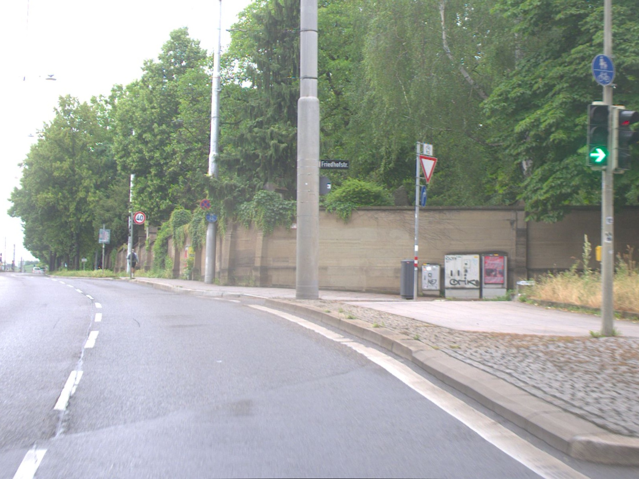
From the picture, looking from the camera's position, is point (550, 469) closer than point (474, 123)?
Yes

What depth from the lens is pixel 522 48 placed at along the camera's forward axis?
42.7 m

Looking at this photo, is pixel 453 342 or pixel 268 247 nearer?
pixel 453 342

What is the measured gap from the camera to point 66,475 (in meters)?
8.19

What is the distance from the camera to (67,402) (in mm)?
11054

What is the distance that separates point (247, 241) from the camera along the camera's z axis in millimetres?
47751

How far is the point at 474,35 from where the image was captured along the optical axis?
1724 inches

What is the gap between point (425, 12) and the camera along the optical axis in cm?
4311

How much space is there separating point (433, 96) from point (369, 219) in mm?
4859

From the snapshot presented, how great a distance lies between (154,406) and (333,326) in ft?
27.1

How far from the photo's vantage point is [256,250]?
4734cm

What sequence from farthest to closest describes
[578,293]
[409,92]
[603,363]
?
1. [409,92]
2. [578,293]
3. [603,363]

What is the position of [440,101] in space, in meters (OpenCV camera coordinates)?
(3.85, -4.35, 43.54)

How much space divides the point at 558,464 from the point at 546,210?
33.3 metres

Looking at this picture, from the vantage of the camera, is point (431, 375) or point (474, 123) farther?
point (474, 123)

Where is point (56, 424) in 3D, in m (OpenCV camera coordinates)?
(-1.90, 1.33, 9.90)

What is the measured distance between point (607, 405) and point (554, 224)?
3490 centimetres

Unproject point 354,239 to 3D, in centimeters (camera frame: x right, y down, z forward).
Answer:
(118, 1, 4570)

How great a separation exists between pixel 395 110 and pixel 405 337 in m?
30.0

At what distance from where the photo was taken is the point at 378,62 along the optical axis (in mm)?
47298

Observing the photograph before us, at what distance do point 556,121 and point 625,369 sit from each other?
27.2m

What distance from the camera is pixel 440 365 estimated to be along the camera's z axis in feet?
43.1

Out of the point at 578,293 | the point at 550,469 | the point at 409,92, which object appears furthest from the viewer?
the point at 409,92
